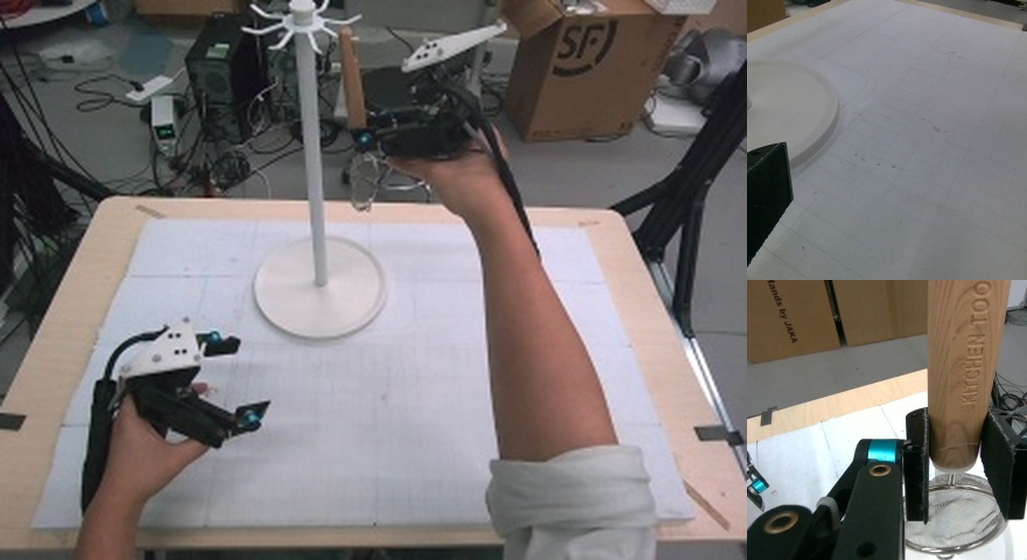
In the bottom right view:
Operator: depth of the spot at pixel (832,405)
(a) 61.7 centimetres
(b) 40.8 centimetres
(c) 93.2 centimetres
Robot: a
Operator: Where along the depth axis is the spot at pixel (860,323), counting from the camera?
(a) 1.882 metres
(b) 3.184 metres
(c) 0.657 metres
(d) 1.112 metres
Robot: a
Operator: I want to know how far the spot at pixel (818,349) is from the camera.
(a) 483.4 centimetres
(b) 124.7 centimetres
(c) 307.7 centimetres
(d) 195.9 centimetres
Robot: d
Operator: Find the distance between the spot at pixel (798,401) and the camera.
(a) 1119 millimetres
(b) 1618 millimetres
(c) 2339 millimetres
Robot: b
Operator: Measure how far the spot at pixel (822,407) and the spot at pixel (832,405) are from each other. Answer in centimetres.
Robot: 2.3 centimetres
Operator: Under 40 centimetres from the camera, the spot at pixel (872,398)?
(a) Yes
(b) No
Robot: b
